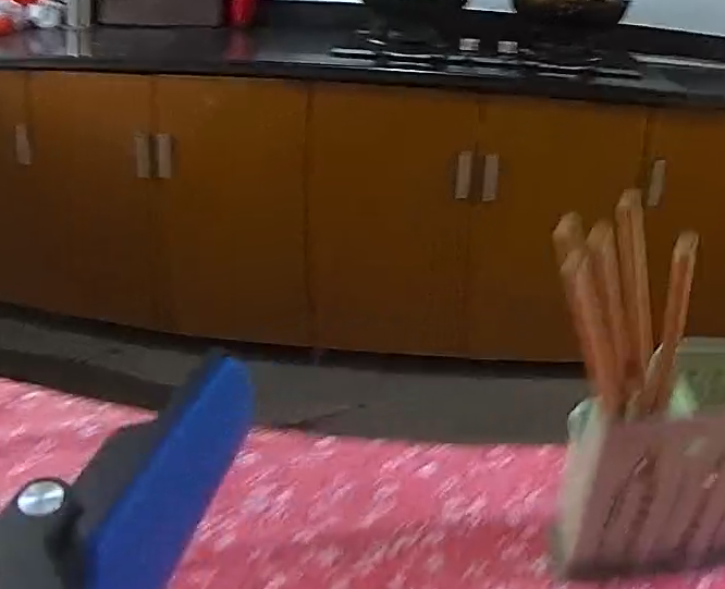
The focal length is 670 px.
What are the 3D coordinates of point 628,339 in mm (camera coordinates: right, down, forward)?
(103, 20, 248)

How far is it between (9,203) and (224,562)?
4.846ft

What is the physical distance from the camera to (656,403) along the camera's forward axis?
280mm

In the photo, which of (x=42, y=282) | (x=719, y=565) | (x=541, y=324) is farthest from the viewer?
(x=42, y=282)

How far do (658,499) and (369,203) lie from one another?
1144 millimetres

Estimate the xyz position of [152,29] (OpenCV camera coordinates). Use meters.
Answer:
(-0.618, -0.695, 1.709)

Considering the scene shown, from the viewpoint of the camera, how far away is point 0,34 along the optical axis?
167.4 cm

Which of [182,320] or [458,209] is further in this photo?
[182,320]

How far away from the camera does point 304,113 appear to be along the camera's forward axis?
1341 mm

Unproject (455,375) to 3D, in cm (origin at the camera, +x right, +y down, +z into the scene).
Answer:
(21.8, 19.5, 159.8)

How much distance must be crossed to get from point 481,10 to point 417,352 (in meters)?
0.896

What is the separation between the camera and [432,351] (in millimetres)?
1559

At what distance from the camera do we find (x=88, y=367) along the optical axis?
157.7 cm

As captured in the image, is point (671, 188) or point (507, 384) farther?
point (507, 384)

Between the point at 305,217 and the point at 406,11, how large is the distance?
0.507 meters

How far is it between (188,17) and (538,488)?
1681 mm

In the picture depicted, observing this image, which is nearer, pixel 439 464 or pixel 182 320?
pixel 439 464

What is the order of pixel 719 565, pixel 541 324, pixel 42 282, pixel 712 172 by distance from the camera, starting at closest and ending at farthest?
pixel 719 565 < pixel 712 172 < pixel 541 324 < pixel 42 282

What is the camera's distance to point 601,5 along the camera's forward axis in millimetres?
1323

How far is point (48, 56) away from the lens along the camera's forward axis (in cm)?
137.7

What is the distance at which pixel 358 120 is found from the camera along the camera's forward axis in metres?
1.333

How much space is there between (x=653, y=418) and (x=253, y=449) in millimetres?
281

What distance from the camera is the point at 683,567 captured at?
0.344m
